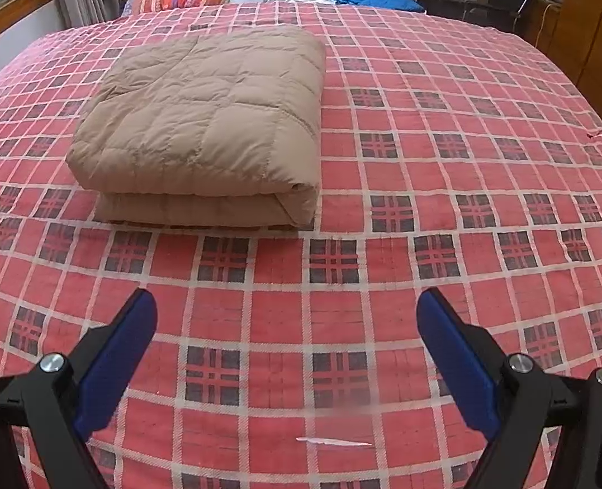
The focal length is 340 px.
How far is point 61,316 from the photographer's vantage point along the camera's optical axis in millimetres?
235

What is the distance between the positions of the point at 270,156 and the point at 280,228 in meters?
0.077

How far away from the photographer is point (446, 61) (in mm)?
508

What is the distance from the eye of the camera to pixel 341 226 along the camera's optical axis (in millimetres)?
295

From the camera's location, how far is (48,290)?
0.247 m

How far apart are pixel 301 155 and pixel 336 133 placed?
0.146m

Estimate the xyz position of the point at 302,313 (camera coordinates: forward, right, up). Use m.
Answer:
(0.250, 0.001, -0.052)

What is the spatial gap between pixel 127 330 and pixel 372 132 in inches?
13.75

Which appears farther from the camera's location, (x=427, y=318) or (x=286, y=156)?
(x=286, y=156)

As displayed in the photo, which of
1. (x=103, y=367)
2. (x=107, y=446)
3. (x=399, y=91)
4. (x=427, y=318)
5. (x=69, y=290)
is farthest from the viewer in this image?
(x=399, y=91)

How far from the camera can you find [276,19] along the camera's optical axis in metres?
0.621

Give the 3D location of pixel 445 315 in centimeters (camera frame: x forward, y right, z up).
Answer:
(9.6, 4.4, -2.2)

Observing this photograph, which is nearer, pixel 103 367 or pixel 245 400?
pixel 103 367

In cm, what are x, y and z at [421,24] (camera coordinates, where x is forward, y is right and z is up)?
(63.4, 28.8, 49.8)

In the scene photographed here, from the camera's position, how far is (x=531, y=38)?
1.531 metres

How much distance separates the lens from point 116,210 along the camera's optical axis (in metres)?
0.271

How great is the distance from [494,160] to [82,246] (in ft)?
1.504

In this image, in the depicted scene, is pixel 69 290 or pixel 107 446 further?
pixel 69 290

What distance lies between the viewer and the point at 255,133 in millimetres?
237

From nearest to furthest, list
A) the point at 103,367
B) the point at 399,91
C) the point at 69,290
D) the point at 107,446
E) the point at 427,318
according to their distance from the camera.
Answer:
the point at 103,367 → the point at 427,318 → the point at 107,446 → the point at 69,290 → the point at 399,91

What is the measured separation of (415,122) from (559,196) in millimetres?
208

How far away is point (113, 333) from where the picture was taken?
0.084m

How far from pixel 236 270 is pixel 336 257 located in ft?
0.268
